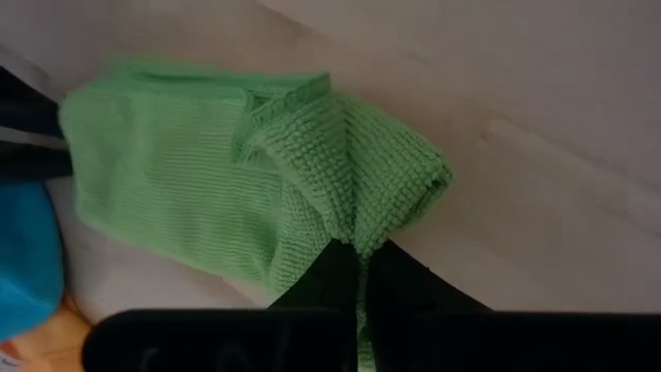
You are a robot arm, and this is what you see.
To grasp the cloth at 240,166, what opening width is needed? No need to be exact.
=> 10 centimeters.
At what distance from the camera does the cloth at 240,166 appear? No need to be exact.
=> 15 centimeters.
